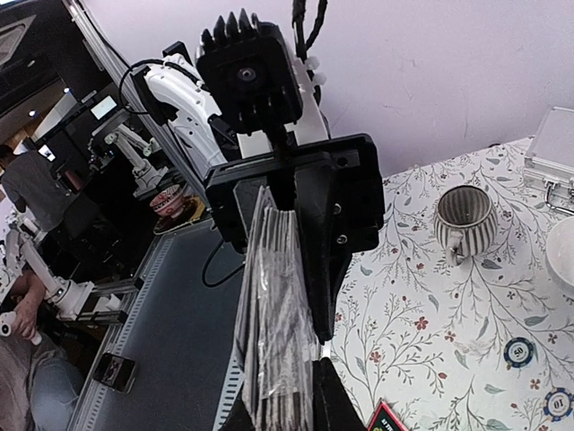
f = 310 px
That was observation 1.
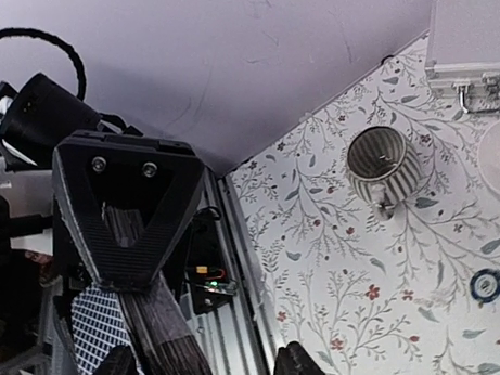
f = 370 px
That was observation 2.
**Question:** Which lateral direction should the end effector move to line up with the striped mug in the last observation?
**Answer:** Right.

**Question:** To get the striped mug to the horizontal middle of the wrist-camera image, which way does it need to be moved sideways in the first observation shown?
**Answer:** Left.

